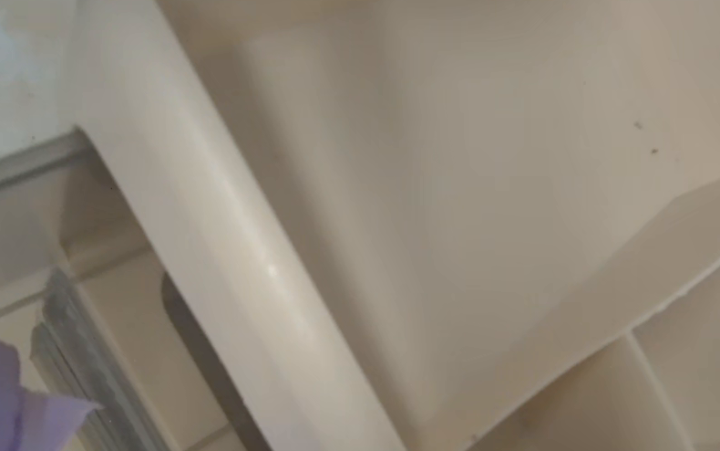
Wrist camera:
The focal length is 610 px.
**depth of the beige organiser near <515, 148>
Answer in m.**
0.155

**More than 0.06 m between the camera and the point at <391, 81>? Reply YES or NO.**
YES.

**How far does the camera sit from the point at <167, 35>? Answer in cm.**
10.3

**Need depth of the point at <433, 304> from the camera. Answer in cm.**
13.5

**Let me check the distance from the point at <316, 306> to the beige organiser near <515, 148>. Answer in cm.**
7.5

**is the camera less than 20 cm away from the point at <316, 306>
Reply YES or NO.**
YES.

